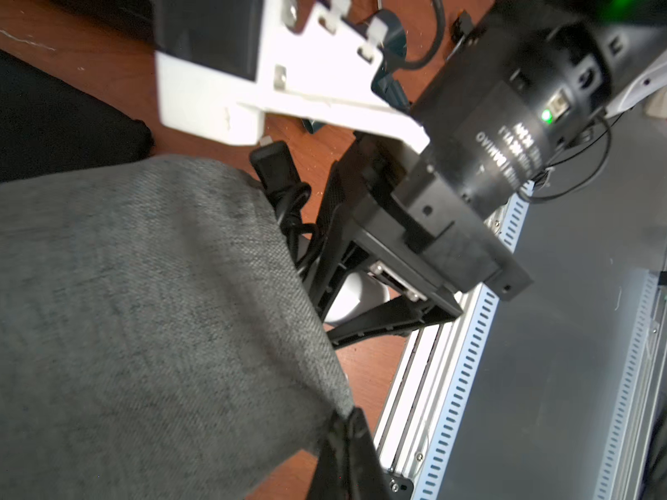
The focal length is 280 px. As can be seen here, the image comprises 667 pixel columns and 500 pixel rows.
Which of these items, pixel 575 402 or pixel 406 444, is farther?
pixel 575 402

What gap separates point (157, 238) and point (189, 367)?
0.049 m

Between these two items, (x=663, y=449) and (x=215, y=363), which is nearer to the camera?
(x=215, y=363)

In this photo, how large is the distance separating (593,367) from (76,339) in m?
0.709

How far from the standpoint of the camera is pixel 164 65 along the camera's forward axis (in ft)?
0.284

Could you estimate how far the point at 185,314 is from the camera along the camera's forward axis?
114mm

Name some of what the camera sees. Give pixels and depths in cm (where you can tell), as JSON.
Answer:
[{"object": "grey cloth pouch", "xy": [129, 324], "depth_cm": 11.0}, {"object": "black cord", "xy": [287, 203]}, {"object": "white hair dryer", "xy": [356, 291]}]

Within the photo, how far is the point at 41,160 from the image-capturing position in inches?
11.68

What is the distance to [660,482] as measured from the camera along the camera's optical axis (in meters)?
0.527

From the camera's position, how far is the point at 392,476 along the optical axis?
370 millimetres

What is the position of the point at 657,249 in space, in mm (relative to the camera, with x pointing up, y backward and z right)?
(2, -548, 681)

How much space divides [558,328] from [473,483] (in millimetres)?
282

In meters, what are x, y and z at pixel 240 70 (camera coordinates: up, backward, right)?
(0.050, -0.087, -0.027)

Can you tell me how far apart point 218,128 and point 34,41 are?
0.375 m

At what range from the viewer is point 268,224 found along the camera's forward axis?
11.7 cm

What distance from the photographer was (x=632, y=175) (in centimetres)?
54.2

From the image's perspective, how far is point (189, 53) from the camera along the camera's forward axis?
0.085 metres

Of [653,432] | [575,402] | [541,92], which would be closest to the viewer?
[541,92]
